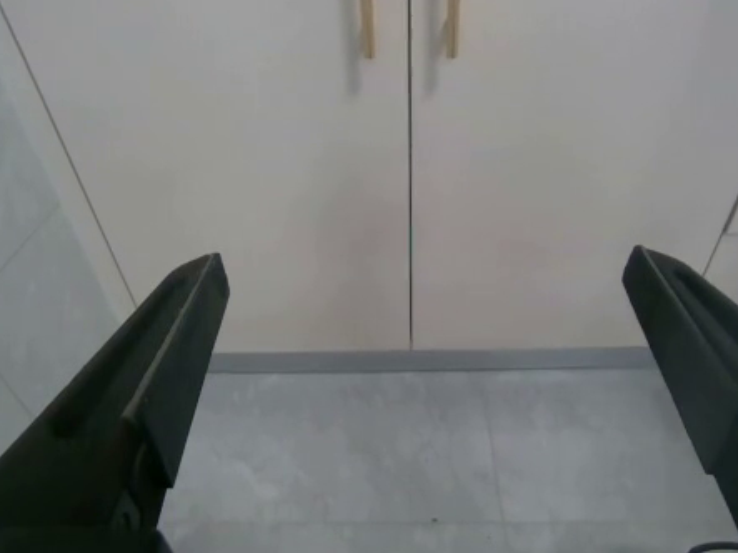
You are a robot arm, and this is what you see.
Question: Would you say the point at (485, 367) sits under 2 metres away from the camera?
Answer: Yes

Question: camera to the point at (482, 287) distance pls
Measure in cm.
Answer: That's 75.7 centimetres.

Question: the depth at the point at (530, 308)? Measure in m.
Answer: That's 0.786 metres.

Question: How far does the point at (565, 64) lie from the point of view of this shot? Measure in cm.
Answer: Roughly 55.2 centimetres.

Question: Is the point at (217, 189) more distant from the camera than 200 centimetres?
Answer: No

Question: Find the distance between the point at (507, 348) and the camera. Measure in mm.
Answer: The point at (507, 348) sits about 844 millimetres away.

